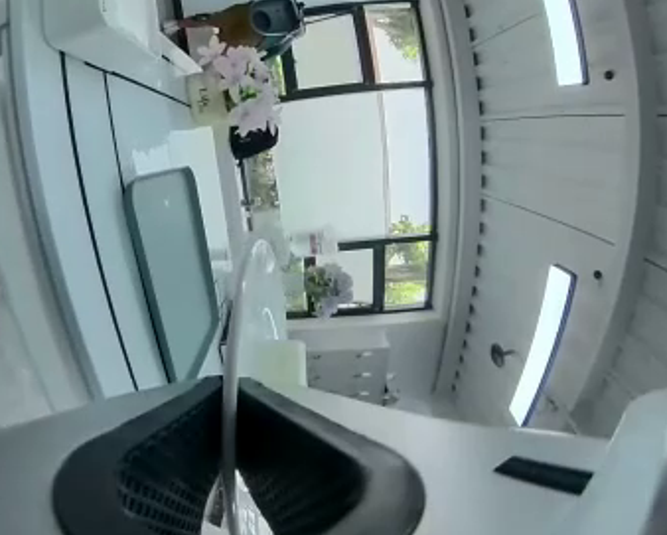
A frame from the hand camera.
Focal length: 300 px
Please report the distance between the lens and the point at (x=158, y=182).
approx. 37.3 cm
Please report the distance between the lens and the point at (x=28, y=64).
approx. 12.4 cm
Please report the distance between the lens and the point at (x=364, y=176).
approx. 336.3 cm
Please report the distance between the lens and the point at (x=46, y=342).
approx. 20.5 cm
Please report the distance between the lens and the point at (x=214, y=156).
approx. 69.0 cm
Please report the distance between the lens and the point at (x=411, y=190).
approx. 350.9 cm
